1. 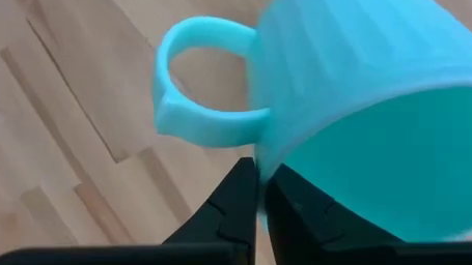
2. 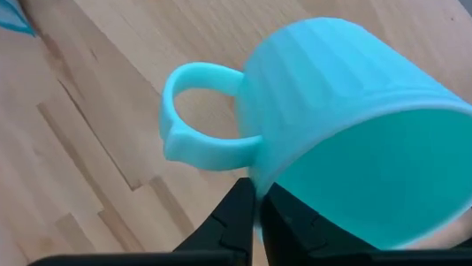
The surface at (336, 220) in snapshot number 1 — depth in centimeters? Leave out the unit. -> 6.8
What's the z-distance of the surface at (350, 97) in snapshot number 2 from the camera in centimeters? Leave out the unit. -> 8.8
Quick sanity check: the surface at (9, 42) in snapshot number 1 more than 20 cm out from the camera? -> yes
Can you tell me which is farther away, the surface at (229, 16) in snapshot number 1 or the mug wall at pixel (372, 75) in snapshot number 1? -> surface at (229, 16) in snapshot number 1
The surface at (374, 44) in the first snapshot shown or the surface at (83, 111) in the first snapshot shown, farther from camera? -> surface at (83, 111) in the first snapshot shown
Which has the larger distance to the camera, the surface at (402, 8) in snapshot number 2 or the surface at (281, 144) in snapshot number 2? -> surface at (402, 8) in snapshot number 2
